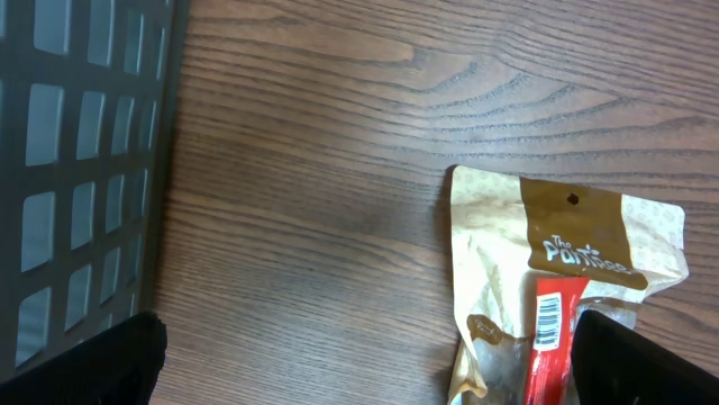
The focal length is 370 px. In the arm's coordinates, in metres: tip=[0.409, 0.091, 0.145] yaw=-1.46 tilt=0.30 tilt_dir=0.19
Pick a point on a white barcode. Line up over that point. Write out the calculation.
White barcode: pixel (551, 332)
Where the gripper would land: (364, 218)
Offset right in the image ≈ 0.050 m
Offset up in the image ≈ 0.003 m
Image right, in the arm's axes = (cos(yaw), sin(yaw)) = (cos(-1.46), sin(-1.46)) = (0.111, -0.994)
Image up, in the arm's axes = (-sin(yaw), cos(yaw)) = (0.994, 0.111)
Move = offset right * image right + offset up * image up = 0.050 * (0.111, -0.994) + 0.003 * (0.994, 0.111) = (0.009, -0.049) m
Goal = tip + move = (0.409, 0.091) + (0.009, -0.049) = (0.418, 0.042) m
Length of the move = sqrt(0.009^2 + (-0.049)^2) = 0.050 m
Lined up before moving (within 0.02 m)? 0.050 >= 0.02, so no
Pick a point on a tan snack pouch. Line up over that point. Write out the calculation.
Tan snack pouch: pixel (537, 228)
Where the gripper would land: (364, 218)
Offset right in the image ≈ 0.105 m
Offset up in the image ≈ 0.000 m
Image right, in the arm's axes = (cos(yaw), sin(yaw)) = (cos(-1.46), sin(-1.46)) = (0.111, -0.994)
Image up, in the arm's axes = (-sin(yaw), cos(yaw)) = (0.994, 0.111)
Move = offset right * image right + offset up * image up = 0.105 * (0.111, -0.994) + 0.000 * (0.994, 0.111) = (0.012, -0.104) m
Goal = tip + move = (0.409, 0.091) + (0.012, -0.104) = (0.421, -0.013) m
Length of the move = sqrt(0.012^2 + (-0.104)^2) = 0.105 m
Lined up before moving (within 0.02 m)? 0.105 >= 0.02, so no
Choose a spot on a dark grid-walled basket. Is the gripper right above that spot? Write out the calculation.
Dark grid-walled basket: pixel (91, 51)
Where the gripper would land: (364, 218)
Offset right in the image ≈ -0.102 m
Offset up in the image ≈ 0.084 m
Image right, in the arm's axes = (cos(yaw), sin(yaw)) = (cos(-1.46), sin(-1.46)) = (0.111, -0.994)
Image up, in the arm's axes = (-sin(yaw), cos(yaw)) = (0.994, 0.111)
Move = offset right * image right + offset up * image up = -0.102 * (0.111, -0.994) + 0.084 * (0.994, 0.111) = (0.072, 0.111) m
Goal = tip + move = (0.409, 0.091) + (0.072, 0.111) = (0.481, 0.202) m
Length of the move = sqrt(0.072^2 + 0.111^2) = 0.132 m
Lined up (within 0.02 m)? 0.132 >= 0.02, so no
